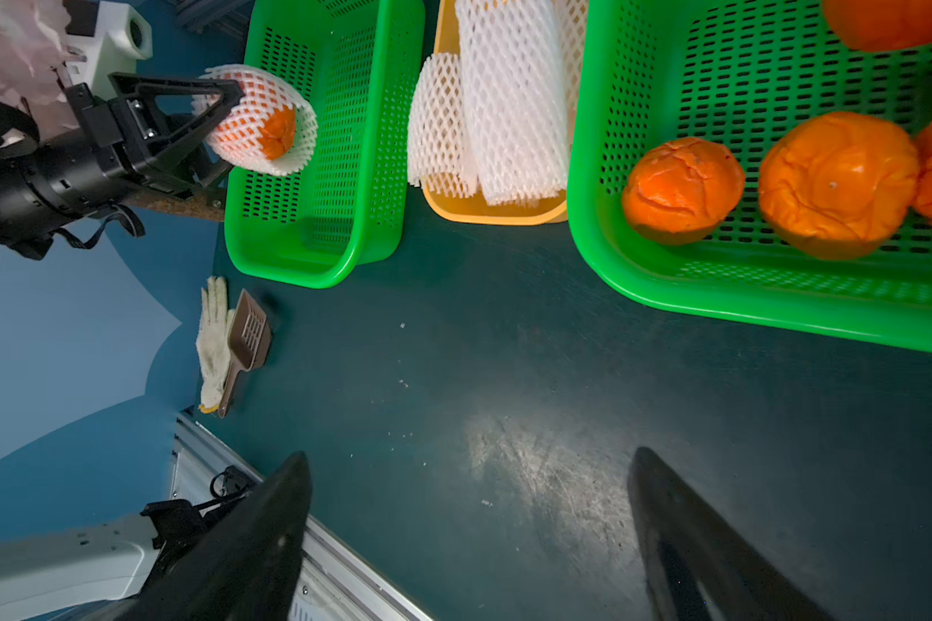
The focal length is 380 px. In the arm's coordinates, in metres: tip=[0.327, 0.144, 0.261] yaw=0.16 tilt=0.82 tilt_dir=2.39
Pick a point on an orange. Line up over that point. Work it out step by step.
Orange: pixel (840, 167)
Spot straight below the gripper: (635, 376)
Error right in the image ≈ 0.118 m
Error up in the image ≈ 0.116 m
Image right, in the arm's axes = (cos(yaw), sin(yaw)) = (cos(0.16), sin(0.16)) = (0.987, 0.159)
Image up, in the arm's axes = (-sin(yaw), cos(yaw)) = (-0.159, 0.987)
Move = error right · image right + error up · image up = 0.118 · (0.987, 0.159) + 0.116 · (-0.159, 0.987) = (0.098, 0.133) m
Target = tip + move = (0.327, 0.144) + (0.098, 0.133) = (0.425, 0.277) m
Length of the move = √(0.098² + 0.133²) = 0.165 m
Lined up already (within 0.02 m)? 0.165 ≥ 0.02, so no
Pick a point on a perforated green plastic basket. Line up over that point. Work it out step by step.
Perforated green plastic basket: pixel (716, 57)
Spot straight below the gripper: (635, 376)
Error right in the image ≈ 0.072 m
Error up in the image ≈ 0.224 m
Image right, in the arm's axes = (cos(yaw), sin(yaw)) = (cos(0.16), sin(0.16)) = (0.987, 0.159)
Image up, in the arm's axes = (-sin(yaw), cos(yaw)) = (-0.159, 0.987)
Move = error right · image right + error up · image up = 0.072 · (0.987, 0.159) + 0.224 · (-0.159, 0.987) = (0.035, 0.233) m
Target = tip + move = (0.327, 0.144) + (0.035, 0.233) = (0.362, 0.377) m
Length of the move = √(0.035² + 0.233²) = 0.236 m
Lined up already (within 0.02 m)? 0.236 ≥ 0.02, so no
